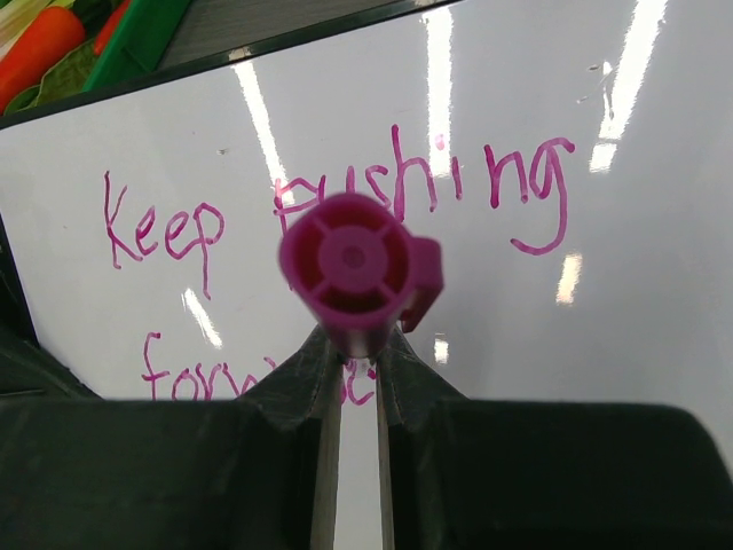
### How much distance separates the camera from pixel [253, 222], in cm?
20.1 cm.

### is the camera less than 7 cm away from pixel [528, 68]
Nope.

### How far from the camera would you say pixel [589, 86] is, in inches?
6.0 in.

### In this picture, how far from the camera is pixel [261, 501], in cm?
4.5 cm.

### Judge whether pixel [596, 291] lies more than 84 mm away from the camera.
Yep.

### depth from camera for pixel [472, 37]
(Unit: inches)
6.3 in.

